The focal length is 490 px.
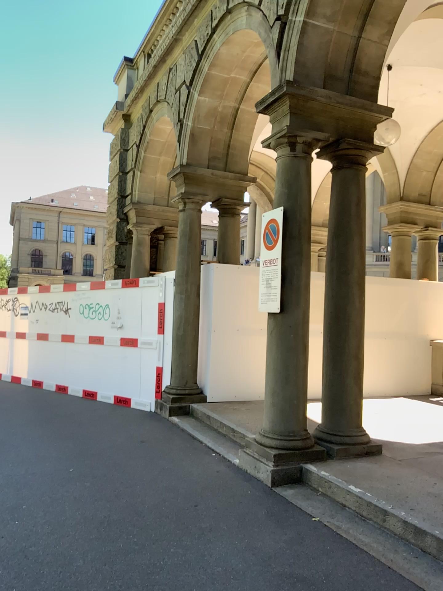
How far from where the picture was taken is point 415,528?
331cm

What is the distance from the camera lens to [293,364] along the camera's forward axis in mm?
4723

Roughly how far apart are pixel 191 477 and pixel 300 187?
2915mm

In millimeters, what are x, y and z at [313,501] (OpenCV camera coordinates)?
(745, 1689, 4027)

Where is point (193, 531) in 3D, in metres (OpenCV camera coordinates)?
(-0.20, 1.67, 3.48)

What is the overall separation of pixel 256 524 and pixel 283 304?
1.98 m

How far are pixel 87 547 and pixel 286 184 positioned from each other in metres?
3.54

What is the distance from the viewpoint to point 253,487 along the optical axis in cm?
432

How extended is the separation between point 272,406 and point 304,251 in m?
1.53

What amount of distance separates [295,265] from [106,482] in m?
2.64

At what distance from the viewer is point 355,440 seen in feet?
16.1

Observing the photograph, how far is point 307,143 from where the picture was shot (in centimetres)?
484

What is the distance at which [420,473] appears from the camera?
4.29 meters

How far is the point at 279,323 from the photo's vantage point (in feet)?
15.7

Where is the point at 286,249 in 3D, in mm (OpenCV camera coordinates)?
(615, -429, 4770)

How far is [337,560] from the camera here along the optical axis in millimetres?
3096

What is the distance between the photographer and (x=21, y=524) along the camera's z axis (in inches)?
140
